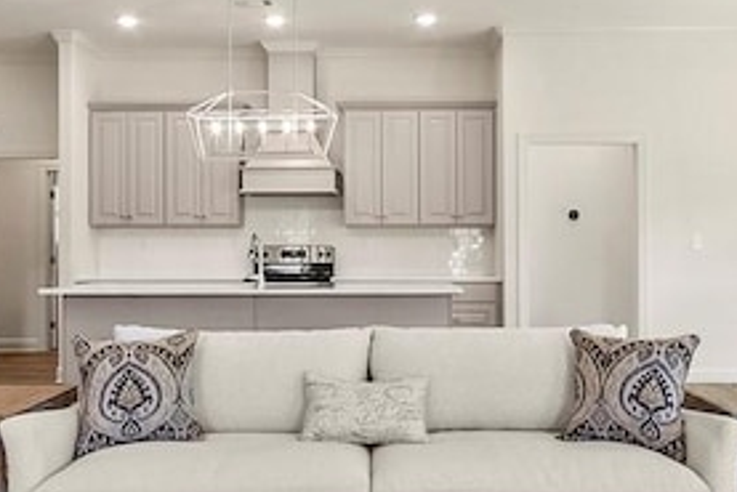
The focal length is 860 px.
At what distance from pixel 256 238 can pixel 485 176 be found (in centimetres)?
212

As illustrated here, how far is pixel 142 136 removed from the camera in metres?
7.54

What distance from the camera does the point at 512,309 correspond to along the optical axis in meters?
7.01

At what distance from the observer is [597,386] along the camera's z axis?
3.05 meters

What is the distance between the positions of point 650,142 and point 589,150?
5.02 ft

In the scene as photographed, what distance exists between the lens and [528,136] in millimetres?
7114

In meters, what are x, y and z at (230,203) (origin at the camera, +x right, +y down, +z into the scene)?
(-1.21, -0.38, 7.58)

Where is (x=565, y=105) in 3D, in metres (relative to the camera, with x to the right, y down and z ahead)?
(1.63, -1.17, 7.12)

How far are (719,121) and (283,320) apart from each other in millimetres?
4018

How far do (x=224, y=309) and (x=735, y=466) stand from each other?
3723 millimetres

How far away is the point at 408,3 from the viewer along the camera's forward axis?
6305 mm

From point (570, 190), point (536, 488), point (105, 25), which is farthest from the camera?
point (570, 190)

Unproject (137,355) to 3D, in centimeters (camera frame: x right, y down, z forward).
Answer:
(-82, 39, 308)

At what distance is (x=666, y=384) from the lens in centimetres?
296

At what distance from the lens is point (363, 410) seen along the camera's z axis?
3.09 m

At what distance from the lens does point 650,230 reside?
23.3 feet

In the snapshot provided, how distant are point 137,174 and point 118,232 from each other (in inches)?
25.2

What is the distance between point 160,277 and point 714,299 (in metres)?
4.79

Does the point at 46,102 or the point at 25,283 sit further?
the point at 25,283

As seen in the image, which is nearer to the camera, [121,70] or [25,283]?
[121,70]

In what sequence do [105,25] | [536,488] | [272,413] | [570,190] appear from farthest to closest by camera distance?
1. [570,190]
2. [105,25]
3. [272,413]
4. [536,488]

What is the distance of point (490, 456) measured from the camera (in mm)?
2830

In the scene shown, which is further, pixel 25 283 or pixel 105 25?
pixel 25 283
